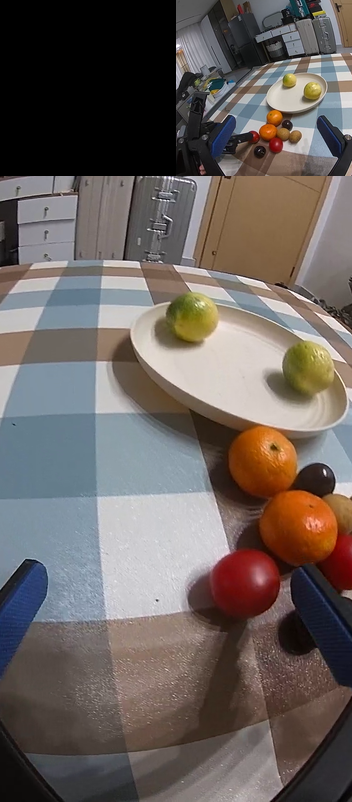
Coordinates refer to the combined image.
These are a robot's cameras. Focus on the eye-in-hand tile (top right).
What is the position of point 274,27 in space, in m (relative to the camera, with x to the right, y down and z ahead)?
(0.204, -1.442, 2.023)

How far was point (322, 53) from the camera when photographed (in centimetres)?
154.5

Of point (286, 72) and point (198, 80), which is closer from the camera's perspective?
point (286, 72)

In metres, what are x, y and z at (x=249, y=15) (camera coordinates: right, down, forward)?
(-0.442, -1.827, 1.994)

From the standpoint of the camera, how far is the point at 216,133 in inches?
2.99

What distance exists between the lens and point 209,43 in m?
2.99

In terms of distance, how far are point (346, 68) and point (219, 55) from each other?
3.60 metres

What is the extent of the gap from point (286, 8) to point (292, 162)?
7.814 feet

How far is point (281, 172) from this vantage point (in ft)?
0.44

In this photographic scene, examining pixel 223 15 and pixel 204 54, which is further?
pixel 204 54

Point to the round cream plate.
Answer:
[271, 99]

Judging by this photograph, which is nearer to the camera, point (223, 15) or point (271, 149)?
point (271, 149)

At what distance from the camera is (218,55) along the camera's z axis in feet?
10.34

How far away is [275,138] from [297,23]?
1897 millimetres

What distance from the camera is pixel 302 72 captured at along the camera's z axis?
0.43 metres

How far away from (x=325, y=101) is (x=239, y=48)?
2.80m

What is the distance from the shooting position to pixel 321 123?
0.09 metres

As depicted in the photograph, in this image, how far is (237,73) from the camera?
114.04 inches
